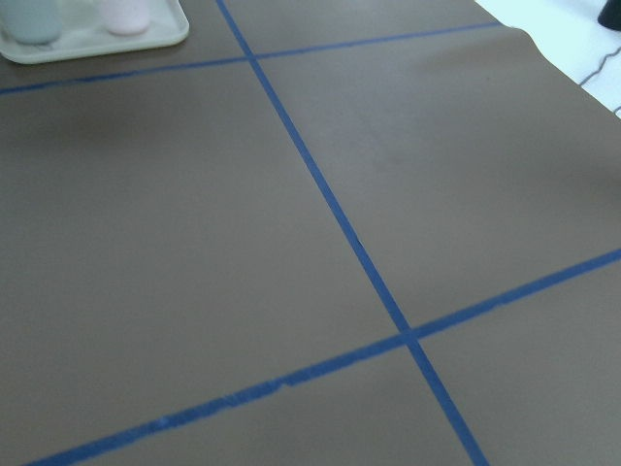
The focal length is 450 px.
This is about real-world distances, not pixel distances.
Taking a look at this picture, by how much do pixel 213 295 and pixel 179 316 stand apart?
0.099 feet

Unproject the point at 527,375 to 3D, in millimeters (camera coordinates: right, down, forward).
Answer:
(161, 107, 334)

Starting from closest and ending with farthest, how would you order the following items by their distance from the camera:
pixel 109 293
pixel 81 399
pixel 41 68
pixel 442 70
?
pixel 81 399 < pixel 109 293 < pixel 41 68 < pixel 442 70

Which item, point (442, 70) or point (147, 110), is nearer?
point (147, 110)

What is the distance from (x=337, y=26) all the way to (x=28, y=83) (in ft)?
1.302

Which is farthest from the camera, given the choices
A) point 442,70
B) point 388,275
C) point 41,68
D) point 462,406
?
point 442,70

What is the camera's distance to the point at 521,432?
12.12 inches

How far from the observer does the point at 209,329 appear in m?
0.335

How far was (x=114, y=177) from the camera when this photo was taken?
0.421 metres

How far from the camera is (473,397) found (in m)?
0.320

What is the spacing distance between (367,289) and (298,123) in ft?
0.712

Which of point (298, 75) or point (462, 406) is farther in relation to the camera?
point (298, 75)

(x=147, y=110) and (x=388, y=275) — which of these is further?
(x=147, y=110)

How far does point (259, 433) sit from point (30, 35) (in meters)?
0.519

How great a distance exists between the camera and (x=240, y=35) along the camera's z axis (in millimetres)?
597

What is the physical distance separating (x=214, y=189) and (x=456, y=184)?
240 mm

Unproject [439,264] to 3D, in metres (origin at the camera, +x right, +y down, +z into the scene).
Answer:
(0.111, 0.029, 0.391)

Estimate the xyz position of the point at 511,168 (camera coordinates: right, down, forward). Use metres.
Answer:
(0.213, -0.067, 0.478)

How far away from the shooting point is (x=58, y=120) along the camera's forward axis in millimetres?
462

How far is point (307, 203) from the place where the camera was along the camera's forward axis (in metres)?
0.422

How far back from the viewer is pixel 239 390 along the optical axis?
309 mm

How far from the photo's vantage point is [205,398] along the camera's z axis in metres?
0.303
